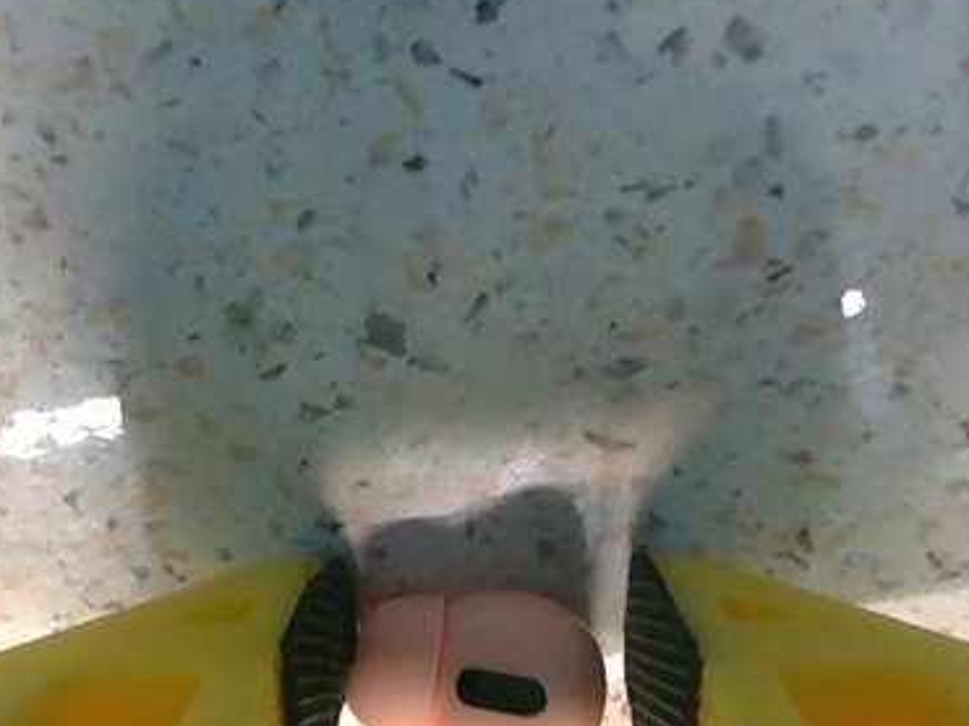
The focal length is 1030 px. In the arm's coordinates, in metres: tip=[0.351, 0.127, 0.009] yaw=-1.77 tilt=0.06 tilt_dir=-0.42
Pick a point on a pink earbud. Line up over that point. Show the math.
Pink earbud: at (471, 693)
Going straight down, the gripper lands at: (483, 604)
Offset right in the image ≈ -0.002 m
Offset up in the image ≈ -0.002 m
Image right, in the arm's axes = (cos(yaw), sin(yaw)) = (cos(-1.77), sin(-1.77)) = (-0.198, -0.980)
Image up, in the arm's axes = (-sin(yaw), cos(yaw)) = (0.980, -0.198)
Move = offset right · image right + offset up · image up = -0.002 · (-0.198, -0.980) + (-0.002) · (0.980, -0.198) = (-0.002, 0.002) m
Goal = tip + move = (0.351, 0.127) + (-0.002, 0.002) = (0.349, 0.129) m
Distance to move = √((-0.002)² + 0.002²) = 0.003 m
Lined up before moving (within 0.02 m)? 0.003 < 0.02, so yes
